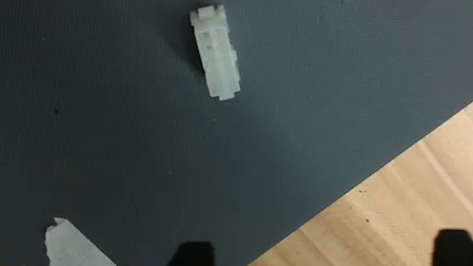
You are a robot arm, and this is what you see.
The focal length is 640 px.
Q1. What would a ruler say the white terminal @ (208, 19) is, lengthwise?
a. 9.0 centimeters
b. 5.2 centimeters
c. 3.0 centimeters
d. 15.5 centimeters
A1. c.

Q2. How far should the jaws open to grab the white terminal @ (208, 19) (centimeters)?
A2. 1.0 centimeters.

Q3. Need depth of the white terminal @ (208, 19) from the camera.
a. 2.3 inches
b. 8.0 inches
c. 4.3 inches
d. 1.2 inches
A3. b.

